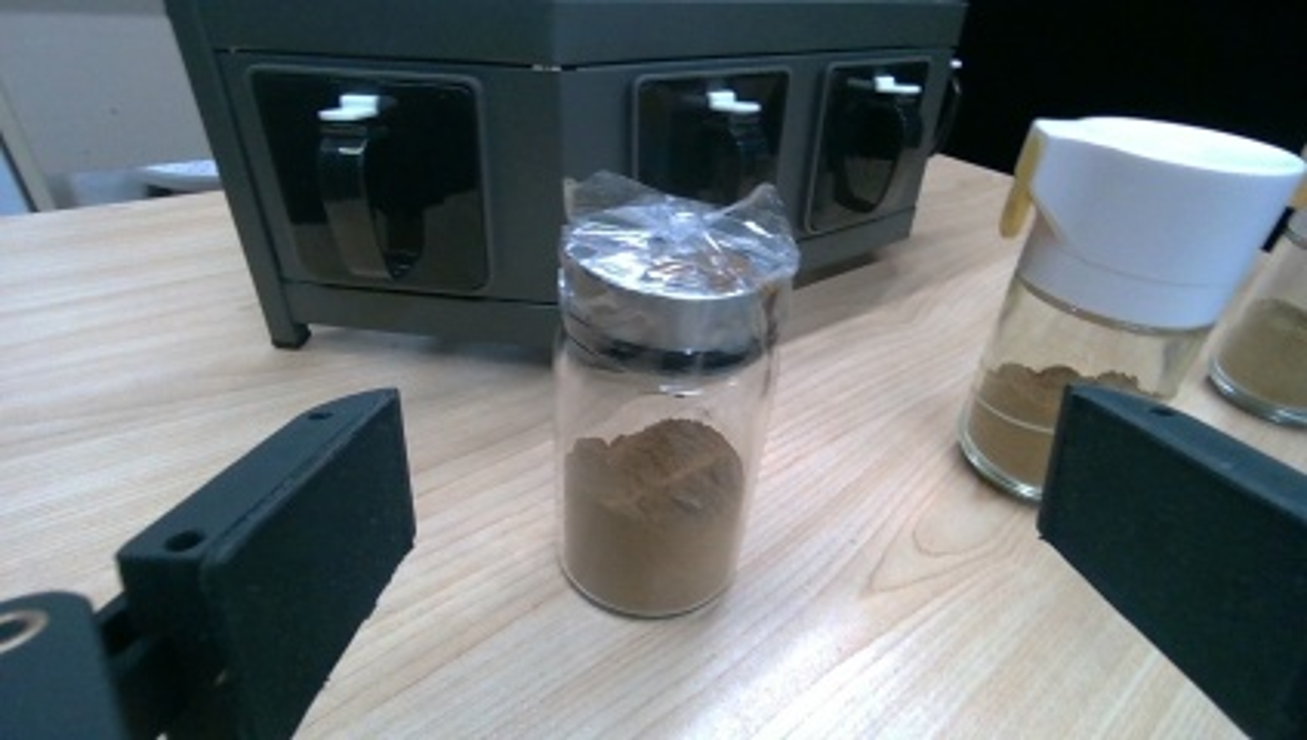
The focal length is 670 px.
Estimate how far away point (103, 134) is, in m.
1.29
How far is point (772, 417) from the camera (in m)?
0.29
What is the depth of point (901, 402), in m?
0.31
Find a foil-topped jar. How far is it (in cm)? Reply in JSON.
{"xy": [664, 396], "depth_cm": 16.1}
